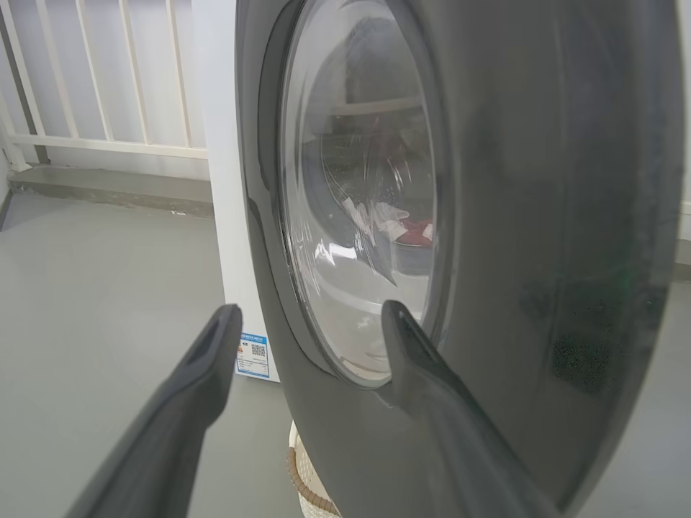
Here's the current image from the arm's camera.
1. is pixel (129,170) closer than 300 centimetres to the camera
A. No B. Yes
B
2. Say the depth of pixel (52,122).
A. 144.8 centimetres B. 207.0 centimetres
A
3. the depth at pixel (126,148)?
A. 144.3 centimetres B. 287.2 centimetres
A
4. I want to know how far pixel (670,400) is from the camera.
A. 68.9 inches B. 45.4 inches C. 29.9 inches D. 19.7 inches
C
